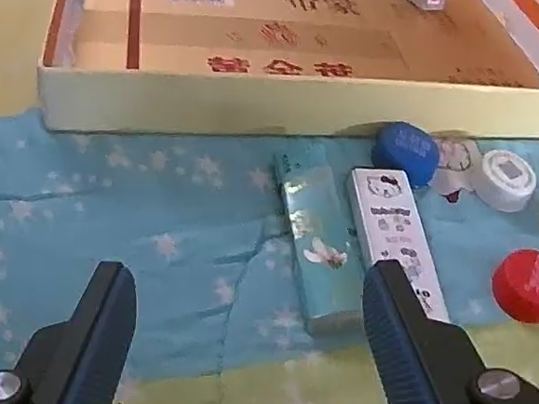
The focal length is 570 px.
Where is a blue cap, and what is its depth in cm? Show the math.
Position in the image: (406, 154)
Edges: (376, 135), (436, 171)
Apparent span = √((436 - 376)² + (171 - 135)²) = 70 px
True span ≈ 3.1 cm
Depth = focal length · true span / apparent span = 570 · 3.1 / 70 = 25.2 cm
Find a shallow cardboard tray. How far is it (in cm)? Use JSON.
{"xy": [316, 110], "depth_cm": 24.8}
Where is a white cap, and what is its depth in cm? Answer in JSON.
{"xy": [508, 180], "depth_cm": 23.9}
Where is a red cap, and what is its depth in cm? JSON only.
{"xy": [530, 287], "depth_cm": 19.6}
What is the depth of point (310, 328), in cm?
18.3
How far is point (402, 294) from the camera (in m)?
0.103
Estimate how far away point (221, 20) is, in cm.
31.1
